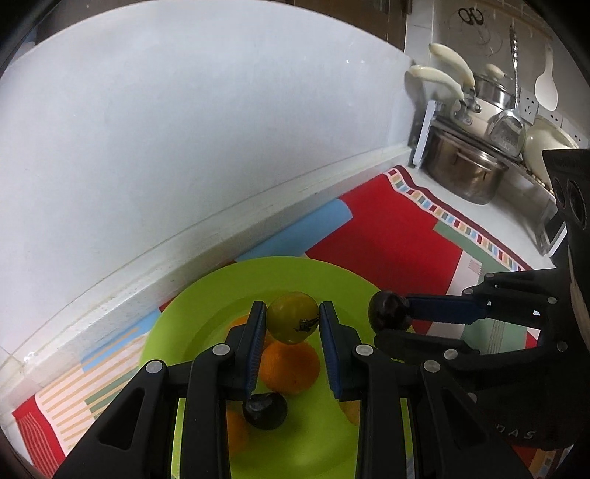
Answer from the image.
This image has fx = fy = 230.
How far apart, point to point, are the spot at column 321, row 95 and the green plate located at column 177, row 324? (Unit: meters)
approximately 0.250 m
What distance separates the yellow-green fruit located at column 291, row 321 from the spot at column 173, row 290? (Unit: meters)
approximately 0.124 m
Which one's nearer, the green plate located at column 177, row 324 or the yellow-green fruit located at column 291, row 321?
the yellow-green fruit
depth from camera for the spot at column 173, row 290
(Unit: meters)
approximately 0.175 m
